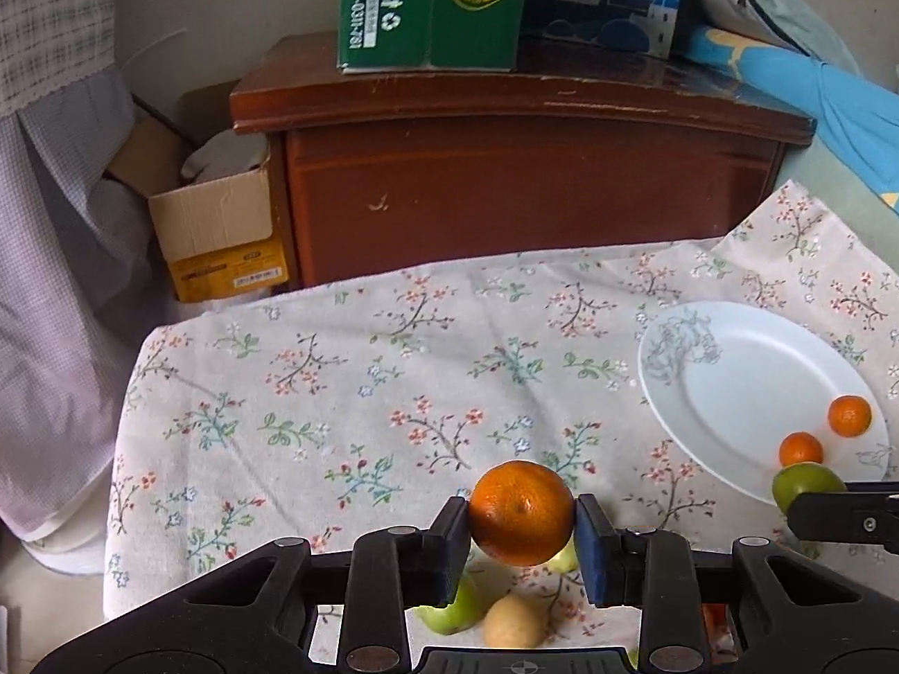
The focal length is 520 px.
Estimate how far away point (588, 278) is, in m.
0.42
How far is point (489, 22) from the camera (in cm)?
26.9
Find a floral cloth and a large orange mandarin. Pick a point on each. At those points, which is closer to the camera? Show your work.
Floral cloth: pixel (330, 416), depth ≈ 30.0 cm
Large orange mandarin: pixel (522, 510), depth ≈ 13.9 cm
Comparison: 13.9 < 30.0
Answer: large orange mandarin
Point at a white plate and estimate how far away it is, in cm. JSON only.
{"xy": [730, 375], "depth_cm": 36.5}
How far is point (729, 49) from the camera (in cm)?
47.8
